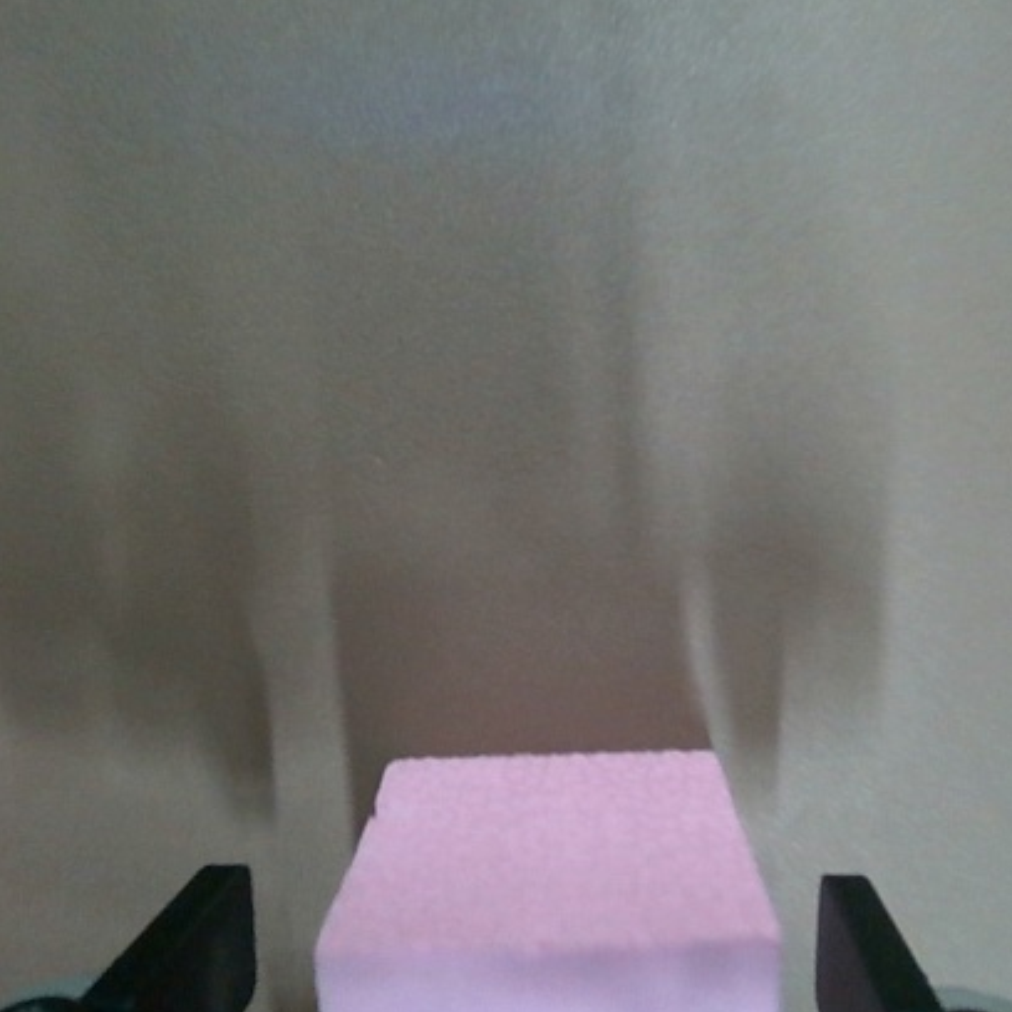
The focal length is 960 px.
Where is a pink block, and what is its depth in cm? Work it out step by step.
Pixel: (549, 946)
Opposite edges: (318, 948), (777, 948)
Apparent size = 777 - 318 = 459 px
True size ~ 5.6 cm
Distance = focal length * true size / apparent size = 960 * 5.6 / 459 = 11.7 cm
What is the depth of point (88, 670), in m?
0.171
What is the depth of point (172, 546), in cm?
16.7
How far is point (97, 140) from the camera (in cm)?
15.3
